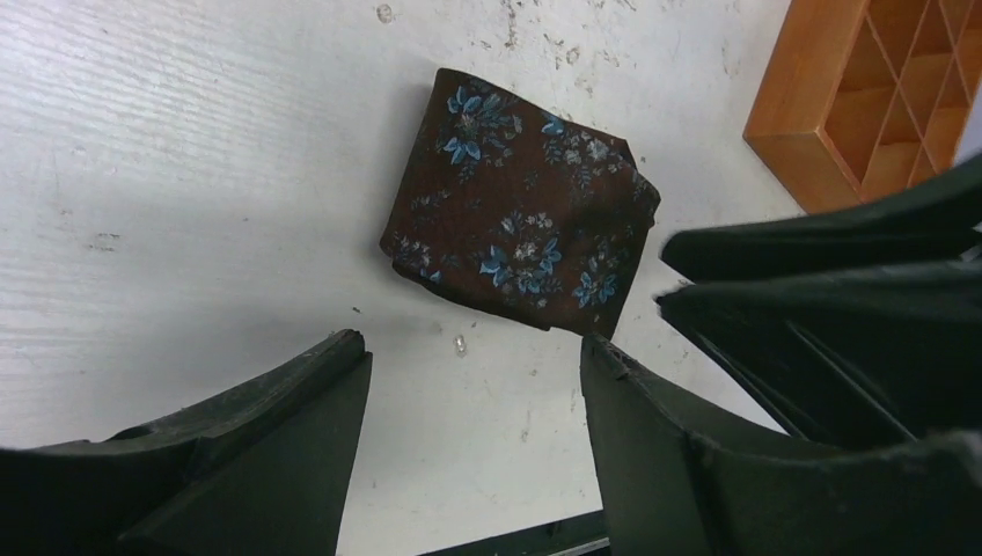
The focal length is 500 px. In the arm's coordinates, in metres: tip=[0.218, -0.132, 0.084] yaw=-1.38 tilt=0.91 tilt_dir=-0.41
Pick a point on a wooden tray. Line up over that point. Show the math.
Wooden tray: at (857, 121)
Spot straight below the gripper: (371, 298)
Offset right in the image ≈ 0.373 m
Offset up in the image ≈ 0.101 m
Image right, in the arm's axes = (cos(yaw), sin(yaw)) = (cos(-1.38), sin(-1.38)) = (0.190, -0.982)
Image up, in the arm's axes = (-sin(yaw), cos(yaw)) = (0.982, 0.190)
Move = offset right * image right + offset up * image up = 0.373 * (0.190, -0.982) + 0.101 * (0.982, 0.190) = (0.170, -0.347) m
New position = tip + move = (0.218, -0.132) + (0.170, -0.347) = (0.388, -0.479) m
Length of the move = sqrt(0.170^2 + (-0.347)^2) = 0.386 m
Already lined up (within 0.02 m)? 0.386 >= 0.02, so no
